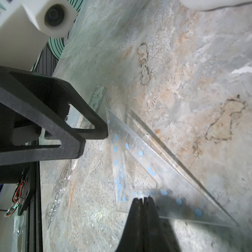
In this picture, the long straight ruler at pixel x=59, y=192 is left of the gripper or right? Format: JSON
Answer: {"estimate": "left"}
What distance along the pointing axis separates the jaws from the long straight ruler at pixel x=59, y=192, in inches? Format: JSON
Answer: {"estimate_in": 3.2}
